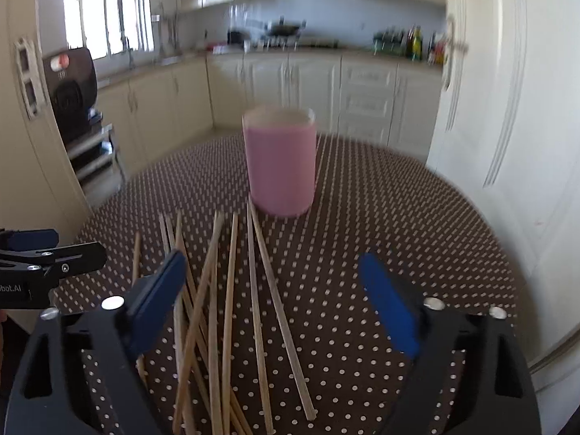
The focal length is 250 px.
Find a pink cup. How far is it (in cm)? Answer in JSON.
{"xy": [279, 136], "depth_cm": 23.5}
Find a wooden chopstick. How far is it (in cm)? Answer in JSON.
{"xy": [297, 371], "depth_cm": 14.5}
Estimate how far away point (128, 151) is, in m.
1.525
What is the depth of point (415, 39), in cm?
137.4
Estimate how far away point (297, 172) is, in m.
0.263
